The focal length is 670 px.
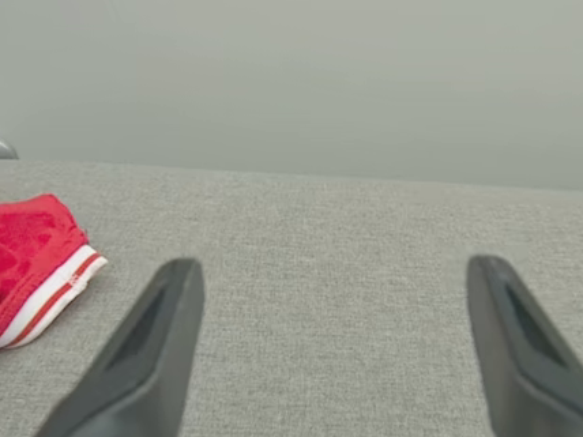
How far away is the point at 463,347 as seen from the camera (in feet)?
1.003

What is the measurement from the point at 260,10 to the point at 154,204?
29.8cm

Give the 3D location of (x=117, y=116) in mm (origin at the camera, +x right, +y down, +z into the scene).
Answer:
(-186, -109, 719)

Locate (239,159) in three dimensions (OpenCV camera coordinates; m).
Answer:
(-0.057, -0.064, 0.726)

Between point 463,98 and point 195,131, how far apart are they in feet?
0.918

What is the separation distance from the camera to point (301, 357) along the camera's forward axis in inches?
11.74

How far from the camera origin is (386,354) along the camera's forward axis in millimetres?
301

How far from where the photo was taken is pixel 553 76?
2.086ft

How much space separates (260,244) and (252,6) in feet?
1.115

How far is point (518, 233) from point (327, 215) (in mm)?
117

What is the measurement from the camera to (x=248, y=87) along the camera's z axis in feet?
2.237

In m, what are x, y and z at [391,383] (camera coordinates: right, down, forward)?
(0.043, 0.072, 0.287)

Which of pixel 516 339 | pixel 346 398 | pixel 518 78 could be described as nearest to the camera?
pixel 516 339

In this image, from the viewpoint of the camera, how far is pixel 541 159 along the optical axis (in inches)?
26.84

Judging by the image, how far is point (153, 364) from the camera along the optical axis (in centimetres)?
8.3

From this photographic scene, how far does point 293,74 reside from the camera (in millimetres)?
668

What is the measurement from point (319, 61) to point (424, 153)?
145 millimetres

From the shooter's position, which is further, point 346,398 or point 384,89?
point 384,89

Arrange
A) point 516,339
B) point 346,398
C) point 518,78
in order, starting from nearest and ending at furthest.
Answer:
point 516,339, point 346,398, point 518,78

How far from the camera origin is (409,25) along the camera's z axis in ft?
2.057

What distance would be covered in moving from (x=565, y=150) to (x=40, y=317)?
0.554 m

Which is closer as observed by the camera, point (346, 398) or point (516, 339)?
point (516, 339)
